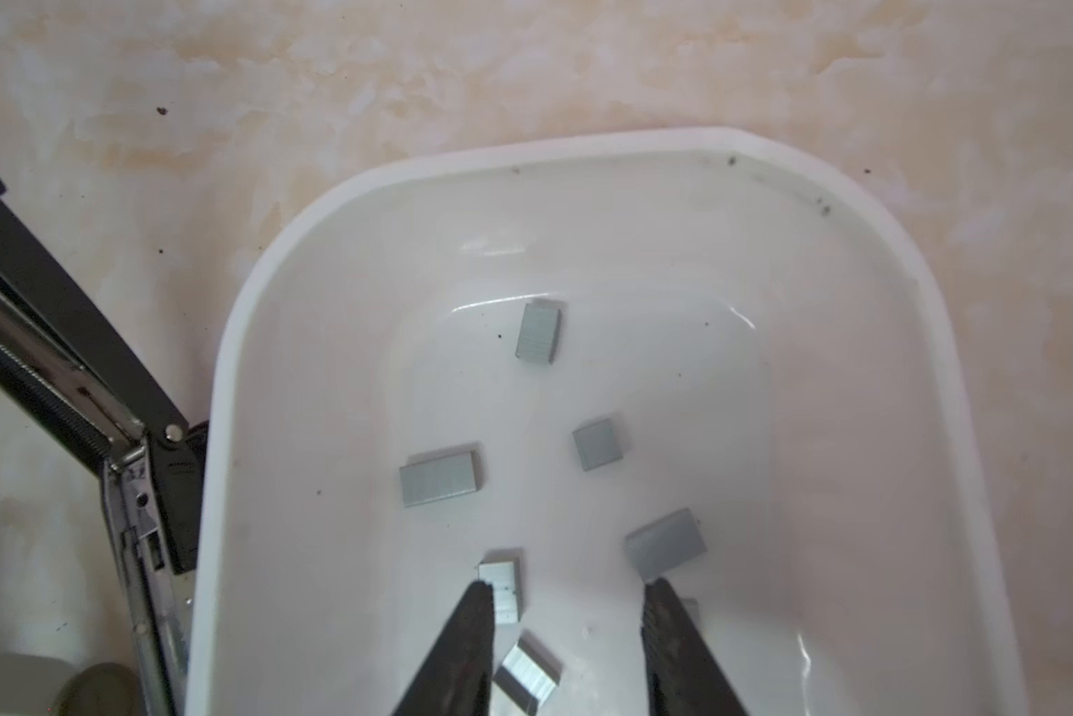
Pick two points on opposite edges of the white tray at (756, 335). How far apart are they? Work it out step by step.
Physical size: about 16.7 cm
Edges: (209, 442), (974, 442)
Size in pixels = 974 - 209 = 765 px
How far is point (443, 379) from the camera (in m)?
0.169
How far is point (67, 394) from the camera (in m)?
0.143
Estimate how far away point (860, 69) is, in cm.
17.8
